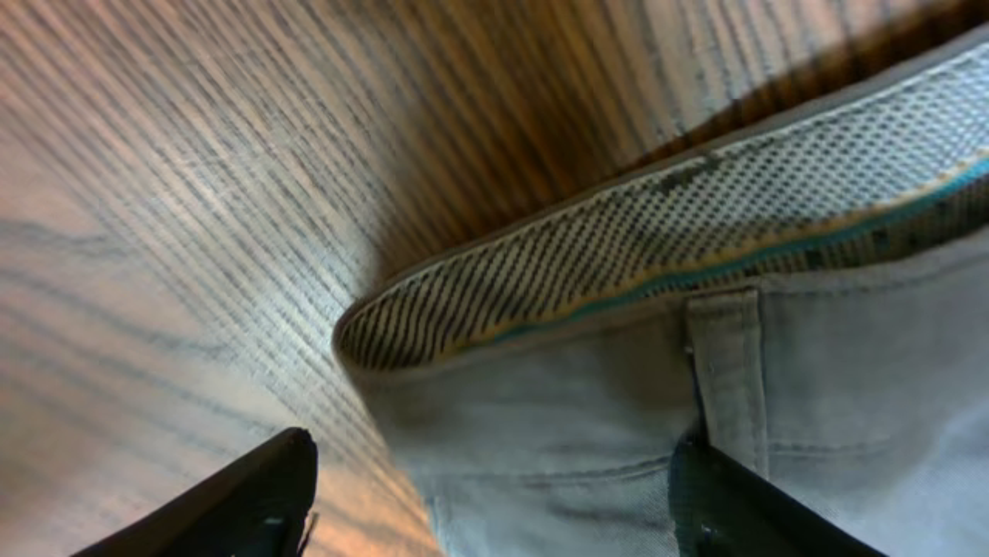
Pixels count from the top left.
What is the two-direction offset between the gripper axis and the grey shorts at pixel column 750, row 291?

4.7 cm to the right and 3.0 cm up.

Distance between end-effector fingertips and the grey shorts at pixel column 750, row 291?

~5.7 cm.

